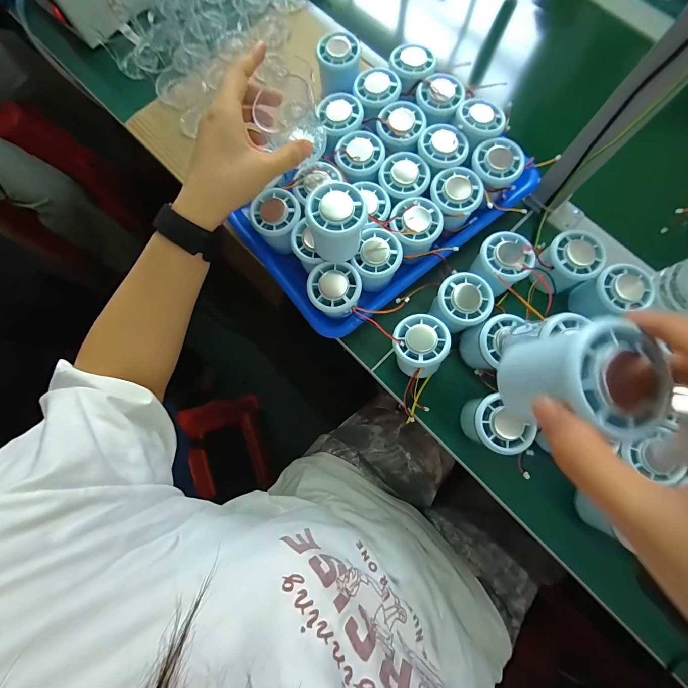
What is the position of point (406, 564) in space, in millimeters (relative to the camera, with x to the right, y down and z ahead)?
(75, 267, 386)

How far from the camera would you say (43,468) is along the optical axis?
0.666 ft

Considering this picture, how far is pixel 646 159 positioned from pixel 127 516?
79.0 centimetres

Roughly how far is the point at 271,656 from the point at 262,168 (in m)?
0.357

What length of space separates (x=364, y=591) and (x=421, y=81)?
554mm

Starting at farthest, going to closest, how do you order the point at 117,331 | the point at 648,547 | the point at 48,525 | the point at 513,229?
the point at 513,229
the point at 117,331
the point at 48,525
the point at 648,547

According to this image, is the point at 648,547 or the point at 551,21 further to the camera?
the point at 551,21

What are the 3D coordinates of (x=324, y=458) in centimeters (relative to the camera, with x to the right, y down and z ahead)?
(-3.1, 18.4, 51.0)

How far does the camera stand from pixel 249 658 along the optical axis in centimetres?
18.1

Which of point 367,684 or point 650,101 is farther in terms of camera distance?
point 650,101

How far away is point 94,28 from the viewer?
44.4cm

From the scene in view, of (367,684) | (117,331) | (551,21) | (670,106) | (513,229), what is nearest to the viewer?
(367,684)

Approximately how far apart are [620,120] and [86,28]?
660 mm

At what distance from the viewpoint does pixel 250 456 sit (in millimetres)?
906

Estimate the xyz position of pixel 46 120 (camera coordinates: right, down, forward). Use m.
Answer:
(-0.810, -0.608, 0.869)

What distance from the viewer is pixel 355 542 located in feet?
1.195

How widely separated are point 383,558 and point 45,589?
31.7cm

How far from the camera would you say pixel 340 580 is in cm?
27.5

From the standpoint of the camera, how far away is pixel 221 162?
266 mm

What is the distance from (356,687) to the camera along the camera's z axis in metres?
0.208

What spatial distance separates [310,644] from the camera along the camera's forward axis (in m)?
0.210

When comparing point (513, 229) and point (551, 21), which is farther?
point (551, 21)

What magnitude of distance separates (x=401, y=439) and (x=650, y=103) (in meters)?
0.471
